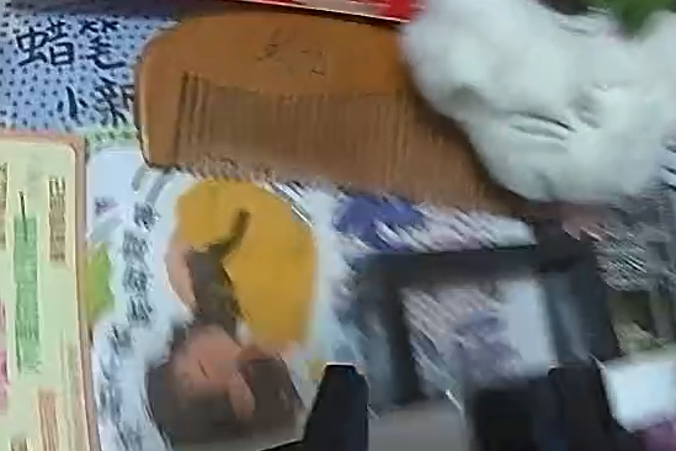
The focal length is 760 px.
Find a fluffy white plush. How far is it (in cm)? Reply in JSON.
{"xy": [569, 109], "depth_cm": 19.1}
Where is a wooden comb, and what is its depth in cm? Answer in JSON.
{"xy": [234, 91], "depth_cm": 19.0}
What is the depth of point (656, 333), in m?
0.223
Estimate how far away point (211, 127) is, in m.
0.186
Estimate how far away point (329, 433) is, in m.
0.100
